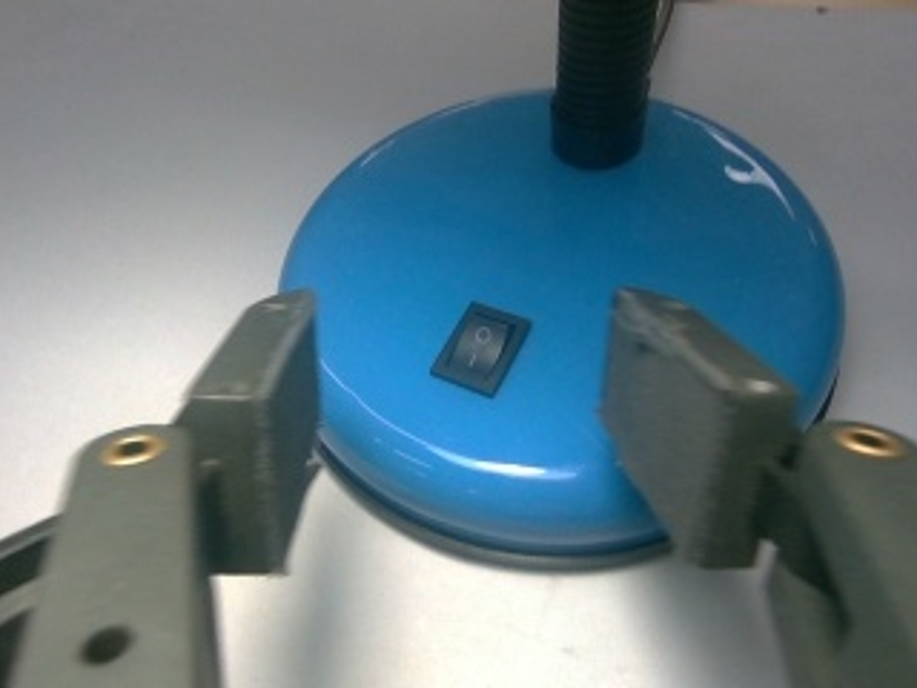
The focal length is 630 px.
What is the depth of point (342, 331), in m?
0.148
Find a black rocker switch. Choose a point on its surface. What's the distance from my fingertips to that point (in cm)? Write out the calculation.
Where the fingertips would meet: pixel (466, 379), depth: about 11.2 cm
Black rocker switch: pixel (474, 359), depth: about 13.7 cm
Forward = object depth - fingertip depth = 13.7 - 11.2 = 2.5 cm
Right of the fingertips: about 0.4 cm
Down from the fingertips: about -0.3 cm
Total distance = sqrt(forward^2 + right^2 + down^2) = sqrt(2.5^2 + 0.4^2 + (-0.3)^2) = 2.5 cm
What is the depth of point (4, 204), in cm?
23.7
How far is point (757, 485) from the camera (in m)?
0.073
